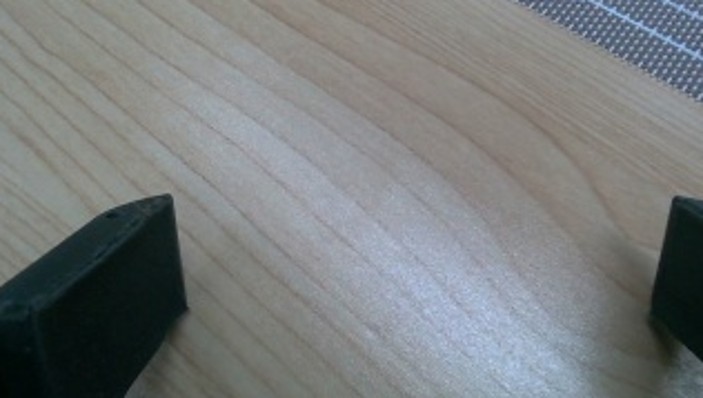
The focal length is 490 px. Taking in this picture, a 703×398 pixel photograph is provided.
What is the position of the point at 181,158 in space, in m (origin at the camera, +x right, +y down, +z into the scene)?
(-0.039, -0.009, 0.111)

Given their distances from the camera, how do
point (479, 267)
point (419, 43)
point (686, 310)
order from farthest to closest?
1. point (419, 43)
2. point (479, 267)
3. point (686, 310)

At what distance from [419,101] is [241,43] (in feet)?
0.160

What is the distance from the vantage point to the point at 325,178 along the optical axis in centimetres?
10.8

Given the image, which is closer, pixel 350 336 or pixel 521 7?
pixel 350 336

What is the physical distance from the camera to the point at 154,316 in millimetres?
78

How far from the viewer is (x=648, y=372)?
8.9cm

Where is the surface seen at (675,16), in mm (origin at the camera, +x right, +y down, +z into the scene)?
(87, -49, 123)

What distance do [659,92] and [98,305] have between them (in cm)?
12.6

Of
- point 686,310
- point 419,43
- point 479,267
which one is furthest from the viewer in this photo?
point 419,43

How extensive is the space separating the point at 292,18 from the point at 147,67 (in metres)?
0.039

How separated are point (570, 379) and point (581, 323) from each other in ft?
0.036

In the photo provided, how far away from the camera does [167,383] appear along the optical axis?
92 mm

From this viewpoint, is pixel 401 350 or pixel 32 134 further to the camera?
pixel 32 134

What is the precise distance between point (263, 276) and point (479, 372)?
46 millimetres

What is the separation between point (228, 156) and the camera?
4.37 inches

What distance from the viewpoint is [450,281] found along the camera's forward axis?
0.098m

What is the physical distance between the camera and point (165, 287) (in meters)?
0.081

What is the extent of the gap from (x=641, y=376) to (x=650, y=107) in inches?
2.47

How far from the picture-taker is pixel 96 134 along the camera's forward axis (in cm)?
11.5

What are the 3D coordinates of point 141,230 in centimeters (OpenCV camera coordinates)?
(-3.1, 0.5, 7.3)

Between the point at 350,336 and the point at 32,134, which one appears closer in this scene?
the point at 350,336

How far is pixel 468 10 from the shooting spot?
0.127 meters
